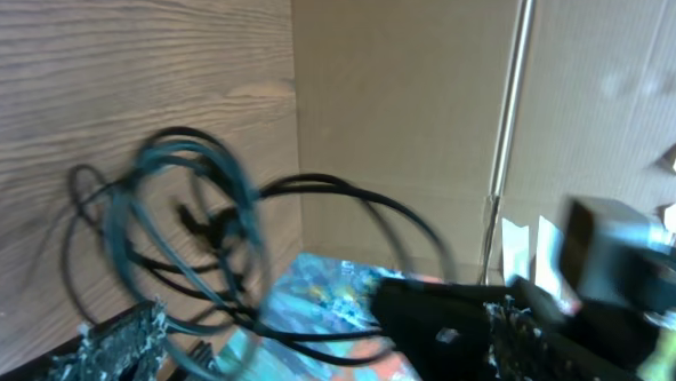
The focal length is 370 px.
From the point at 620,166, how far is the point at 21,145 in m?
0.85

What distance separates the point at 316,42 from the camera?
76.2cm

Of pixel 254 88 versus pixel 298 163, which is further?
pixel 298 163

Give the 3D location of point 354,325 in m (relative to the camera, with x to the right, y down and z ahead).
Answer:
(0.046, 0.376, 1.033)

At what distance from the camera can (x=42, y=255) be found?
340 mm

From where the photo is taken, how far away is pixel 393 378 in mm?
1062

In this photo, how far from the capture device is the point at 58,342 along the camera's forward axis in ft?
1.20

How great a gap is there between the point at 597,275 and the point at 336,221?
753 millimetres

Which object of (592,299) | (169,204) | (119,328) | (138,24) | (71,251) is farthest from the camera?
(169,204)

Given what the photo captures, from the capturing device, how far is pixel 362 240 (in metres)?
0.91

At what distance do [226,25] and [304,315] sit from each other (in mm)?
811

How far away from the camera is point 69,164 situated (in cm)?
35.4

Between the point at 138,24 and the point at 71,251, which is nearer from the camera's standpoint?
the point at 71,251

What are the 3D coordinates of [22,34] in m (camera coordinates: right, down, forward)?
(-0.265, -0.130, 0.305)

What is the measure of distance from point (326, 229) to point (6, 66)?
702mm

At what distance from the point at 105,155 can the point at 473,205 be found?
2.171 ft

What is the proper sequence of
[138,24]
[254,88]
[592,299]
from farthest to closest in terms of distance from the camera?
[254,88]
[138,24]
[592,299]

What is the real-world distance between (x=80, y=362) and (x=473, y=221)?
802mm

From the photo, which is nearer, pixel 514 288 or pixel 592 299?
pixel 592 299

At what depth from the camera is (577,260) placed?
0.18m

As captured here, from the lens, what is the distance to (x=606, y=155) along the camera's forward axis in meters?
0.67

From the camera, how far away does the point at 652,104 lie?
61.7 cm

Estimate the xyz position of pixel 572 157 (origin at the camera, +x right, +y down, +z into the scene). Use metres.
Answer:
(0.432, -0.061, 0.683)
